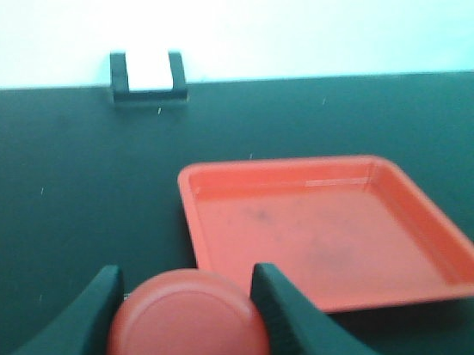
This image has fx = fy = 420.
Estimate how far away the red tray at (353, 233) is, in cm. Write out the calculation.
Physical size ≈ 33.2 cm
Edges: (192, 240), (457, 229)
Size in pixels = sqrt((457 - 192)^2 + (240 - 229)^2) = 265 px
Distance = focal length * physical size / size in pixels = 420 * 33.2 / 265 = 52.6 cm
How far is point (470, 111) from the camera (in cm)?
88.8
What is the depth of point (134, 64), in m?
0.844
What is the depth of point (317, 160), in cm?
64.3
